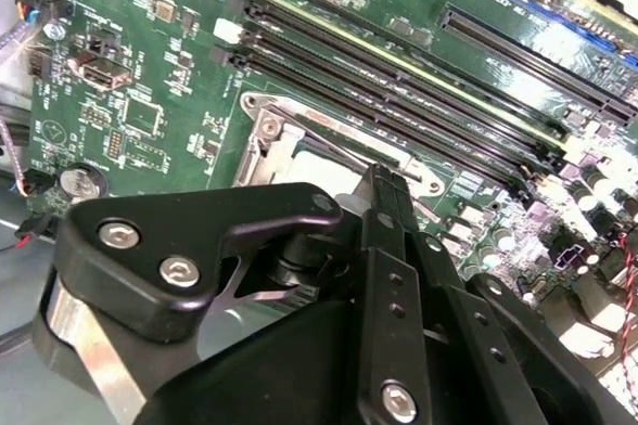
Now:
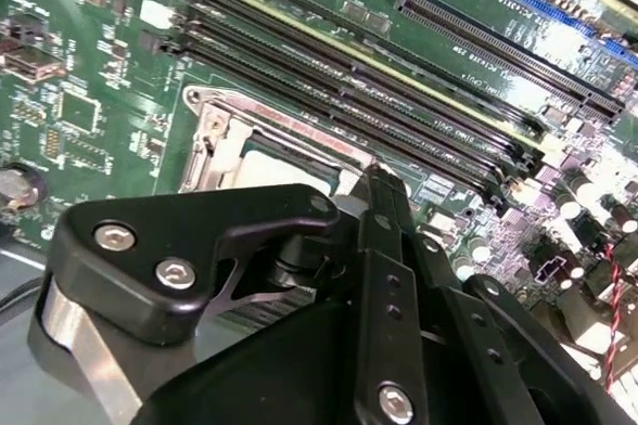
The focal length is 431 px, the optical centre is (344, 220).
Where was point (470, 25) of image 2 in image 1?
[503, 40]
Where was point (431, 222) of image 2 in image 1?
[461, 215]
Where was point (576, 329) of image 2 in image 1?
[592, 309]
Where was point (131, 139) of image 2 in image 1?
[189, 140]
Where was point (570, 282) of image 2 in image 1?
[586, 268]
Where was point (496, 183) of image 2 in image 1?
[521, 179]
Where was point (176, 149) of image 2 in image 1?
[230, 149]
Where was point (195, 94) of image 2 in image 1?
[251, 100]
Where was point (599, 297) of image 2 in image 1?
[612, 281]
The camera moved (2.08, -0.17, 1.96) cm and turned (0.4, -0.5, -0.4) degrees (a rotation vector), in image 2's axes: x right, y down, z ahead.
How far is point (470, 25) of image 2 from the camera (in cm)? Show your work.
Same point in image 1: (503, 40)
Lens distortion: small
With the camera's turn undone = (503, 40) rotated by (-0.4, 0.5, 0.4) degrees = (508, 44)
Parallax in x = 508 − 470 = 38 px
Pixels from centre = 508 − 344 = 164 px
Depth = (focal length × move right − pixels from centre × move ahead) / parallax = (431 × 2.08 − 164 × 1.96) / 38 = (896.48 − 321.44) / 38 = 575.04 / 38 = 15.1 cm
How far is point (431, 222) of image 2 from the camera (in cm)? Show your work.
Same point in image 1: (461, 215)
Lens distortion: small
With the camera's turn undone = (461, 215) rotated by (-0.4, 0.5, 0.4) degrees = (465, 219)
Parallax in x = 465 − 431 = 34 px
Pixels from centre = 465 − 344 = 121 px
Depth = (focal length × move right − pixels from centre × move ahead) / parallax = (431 × 2.08 − 121 × 1.96) / 34 = (896.48 − 237.16) / 34 = 659.32 / 34 = 19.4 cm
